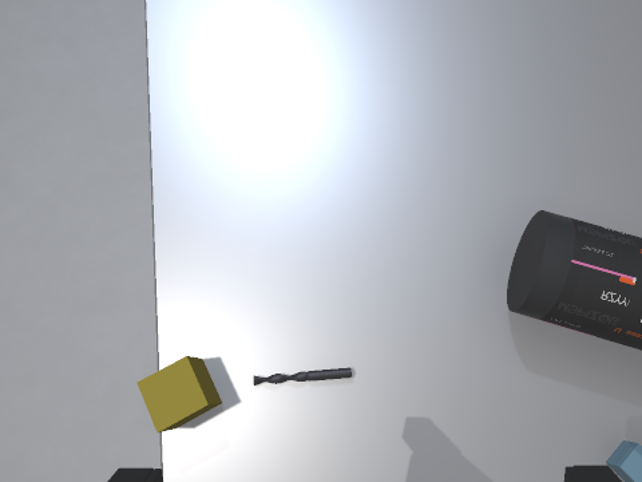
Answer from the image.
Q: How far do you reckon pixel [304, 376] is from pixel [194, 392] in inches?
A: 2.5 inches
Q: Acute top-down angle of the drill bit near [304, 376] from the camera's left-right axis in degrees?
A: 3 deg
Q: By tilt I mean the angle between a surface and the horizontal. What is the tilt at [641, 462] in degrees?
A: 0 deg
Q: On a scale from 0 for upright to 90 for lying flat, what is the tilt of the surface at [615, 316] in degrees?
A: 41 deg
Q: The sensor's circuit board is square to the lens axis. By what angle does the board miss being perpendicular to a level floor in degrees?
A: 73 deg
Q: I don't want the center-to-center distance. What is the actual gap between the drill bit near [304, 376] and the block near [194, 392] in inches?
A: 0.8 inches
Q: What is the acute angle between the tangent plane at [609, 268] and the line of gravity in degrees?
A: 86 deg
